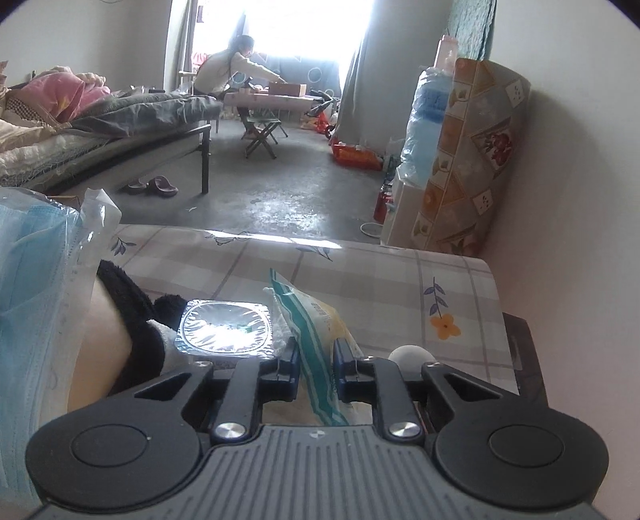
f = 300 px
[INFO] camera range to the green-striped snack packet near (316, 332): 12.4 centimeters
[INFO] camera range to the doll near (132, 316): 14.9 centimeters
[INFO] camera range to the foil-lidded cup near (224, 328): 17.1 centimeters
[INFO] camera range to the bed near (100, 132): 61.7 centimeters
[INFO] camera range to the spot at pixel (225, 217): 129.7 centimeters
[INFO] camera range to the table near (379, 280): 33.1 centimeters
